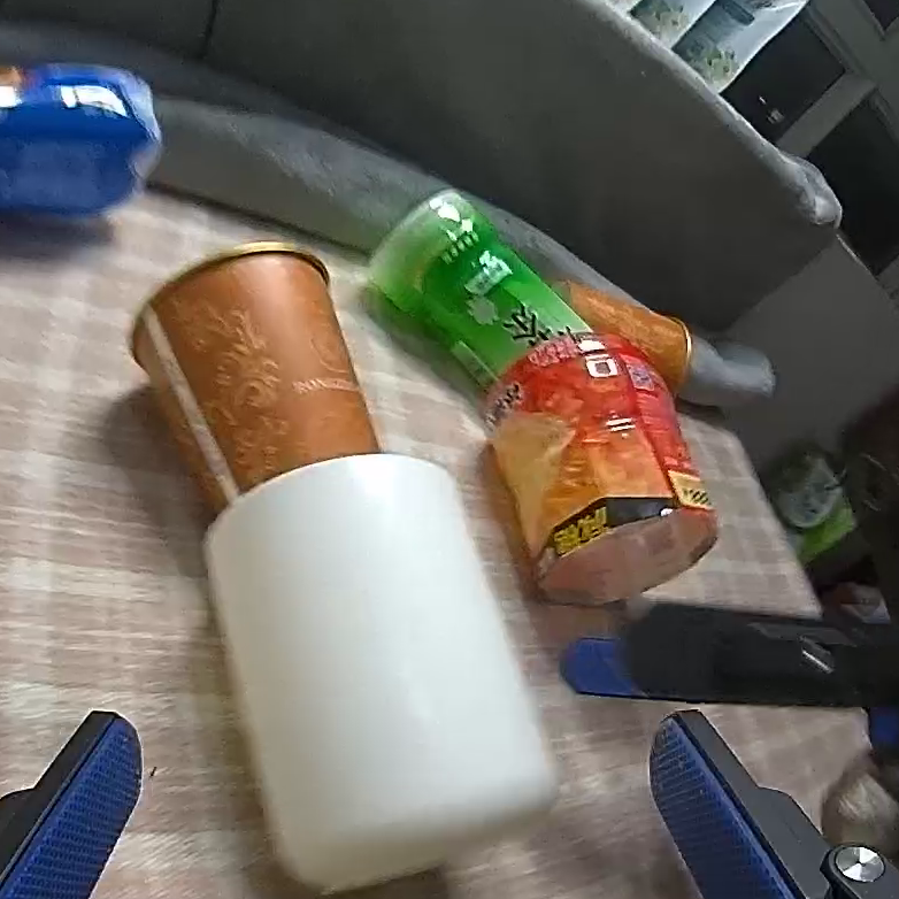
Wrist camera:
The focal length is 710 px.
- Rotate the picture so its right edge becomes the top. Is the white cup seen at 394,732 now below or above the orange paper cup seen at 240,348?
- above
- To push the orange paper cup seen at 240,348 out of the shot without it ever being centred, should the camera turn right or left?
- right
